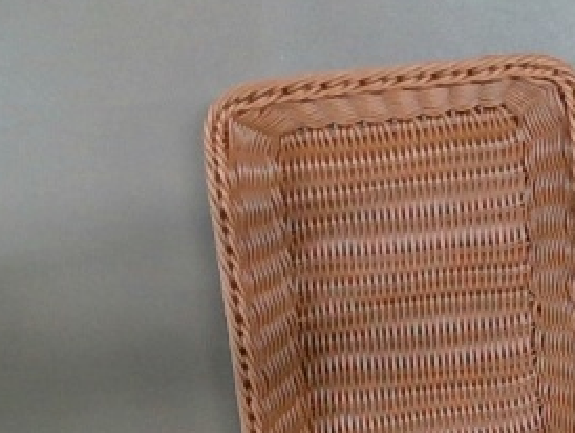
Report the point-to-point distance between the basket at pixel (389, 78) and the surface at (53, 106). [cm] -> 24.6
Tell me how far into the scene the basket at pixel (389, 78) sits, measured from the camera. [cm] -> 50.7
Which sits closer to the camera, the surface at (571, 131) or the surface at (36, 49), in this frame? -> surface at (571, 131)
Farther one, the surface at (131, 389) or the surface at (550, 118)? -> surface at (131, 389)
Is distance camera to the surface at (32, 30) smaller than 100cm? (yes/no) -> Yes
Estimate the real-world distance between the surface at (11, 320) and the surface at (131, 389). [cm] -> 10.0
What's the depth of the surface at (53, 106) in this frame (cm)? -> 60.9
